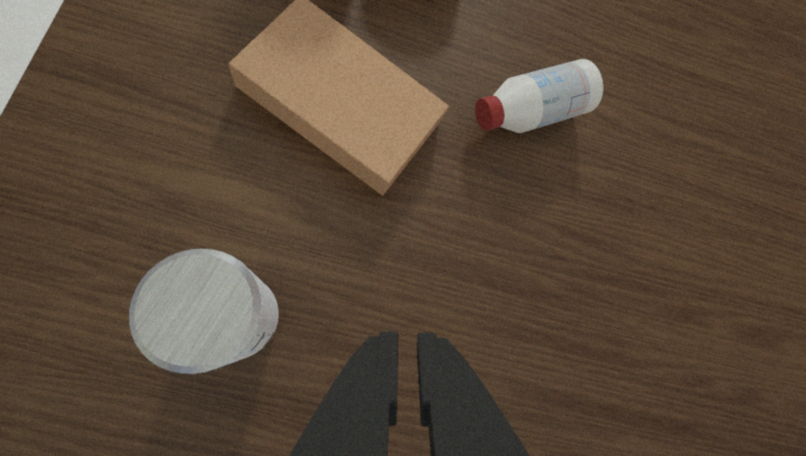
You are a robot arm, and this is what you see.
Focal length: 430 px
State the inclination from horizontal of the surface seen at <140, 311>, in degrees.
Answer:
1 deg
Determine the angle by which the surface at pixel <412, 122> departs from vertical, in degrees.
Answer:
90 deg
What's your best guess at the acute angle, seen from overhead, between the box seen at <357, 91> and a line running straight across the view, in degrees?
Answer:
35 deg
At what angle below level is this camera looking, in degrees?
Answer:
72 deg
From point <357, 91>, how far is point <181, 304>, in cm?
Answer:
22.8 cm
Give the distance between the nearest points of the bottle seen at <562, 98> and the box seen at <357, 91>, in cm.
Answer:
3.3 cm
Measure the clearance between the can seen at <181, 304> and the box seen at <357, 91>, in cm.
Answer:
12.3 cm
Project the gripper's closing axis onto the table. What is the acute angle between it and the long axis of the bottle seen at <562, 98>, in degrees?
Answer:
23 deg
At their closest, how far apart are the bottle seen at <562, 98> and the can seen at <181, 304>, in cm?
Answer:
24.0 cm
